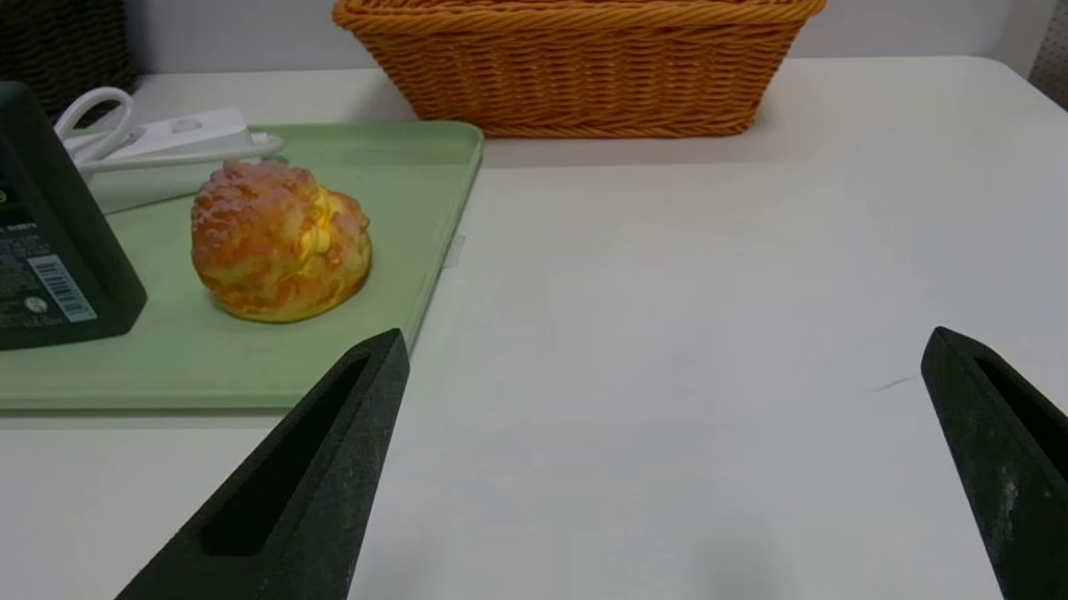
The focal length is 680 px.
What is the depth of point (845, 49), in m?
0.55
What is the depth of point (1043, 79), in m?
0.80
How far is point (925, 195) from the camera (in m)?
0.38
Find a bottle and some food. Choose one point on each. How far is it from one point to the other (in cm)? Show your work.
Bottle: at (36, 284), depth ~ 27.8 cm
Food: at (281, 246), depth ~ 28.3 cm
Offset in the image plane ~ 10.2 cm
Depth offset = 28.3 - 27.8 = 0.5 cm
Distance = sqrt(offset in the image plane**2 + depth offset**2) = sqrt(10.2**2 + 0.5**2) = 10.2 cm
